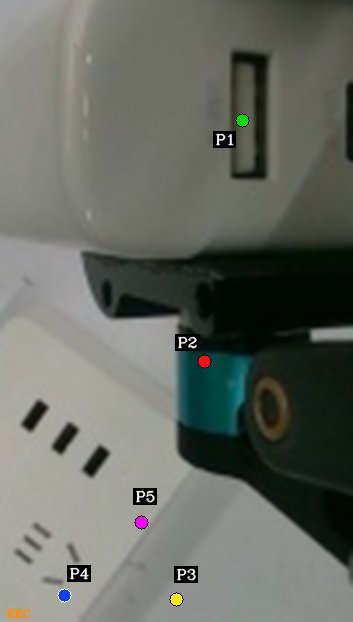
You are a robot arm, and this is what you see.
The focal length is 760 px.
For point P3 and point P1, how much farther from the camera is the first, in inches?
approx. 9.3in

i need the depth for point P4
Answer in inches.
approx. 11.6in

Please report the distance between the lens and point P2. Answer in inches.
approx. 3.5in

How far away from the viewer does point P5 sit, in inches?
approx. 11.3in

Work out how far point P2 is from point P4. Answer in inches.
approx. 9.2in

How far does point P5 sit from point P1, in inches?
approx. 8.9in

